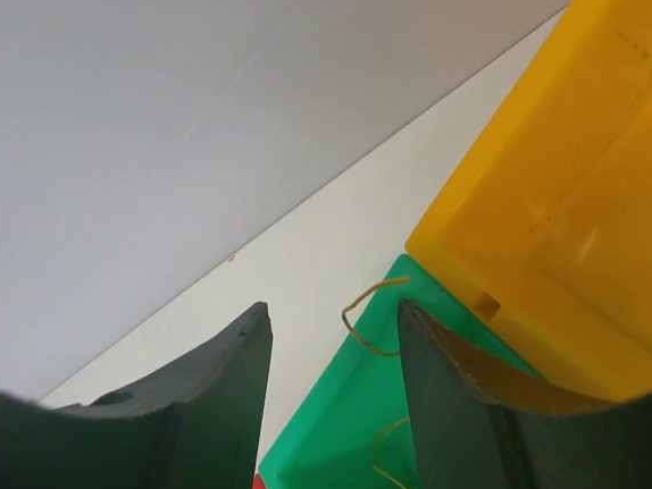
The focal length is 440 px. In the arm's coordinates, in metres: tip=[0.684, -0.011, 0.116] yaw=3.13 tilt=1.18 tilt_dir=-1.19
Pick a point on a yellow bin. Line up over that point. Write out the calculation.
Yellow bin: pixel (576, 207)
Going straight down, the gripper lands at: (380, 309)
Gap right in the image ~ 0.057 m
Gap up in the image ~ 0.040 m
Image right, in the arm's axes = (cos(yaw), sin(yaw)) = (cos(3.13), sin(3.13)) = (-1.000, 0.012)
Image up, in the arm's axes = (-sin(yaw), cos(yaw)) = (-0.012, -1.000)
Move = gap right * image right + gap up * image up = 0.057 * (-1.000, 0.012) + 0.040 * (-0.012, -1.000) = (-0.057, -0.039) m
Target = tip + move = (0.684, -0.011) + (-0.057, -0.039) = (0.627, -0.050) m
Length of the move = sqrt((-0.057)**2 + (-0.039)**2) = 0.069 m
Lined up before the move (within 0.02 m)? 0.069 >= 0.02, so no
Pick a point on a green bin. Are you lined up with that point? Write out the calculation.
Green bin: pixel (349, 431)
Going straight down, the gripper lands at: (380, 309)
Gap right in the image ~ -0.038 m
Gap up in the image ~ -0.055 m
Image right, in the arm's axes = (cos(yaw), sin(yaw)) = (cos(3.13), sin(3.13)) = (-1.000, 0.012)
Image up, in the arm's axes = (-sin(yaw), cos(yaw)) = (-0.012, -1.000)
Move = gap right * image right + gap up * image up = -0.038 * (-1.000, 0.012) + (-0.055) * (-0.012, -1.000) = (0.039, 0.055) m
Target = tip + move = (0.684, -0.011) + (0.039, 0.055) = (0.723, 0.044) m
Length of the move = sqrt(0.039**2 + 0.055**2) = 0.067 m
Lined up (within 0.02 m)? 0.067 >= 0.02, so no
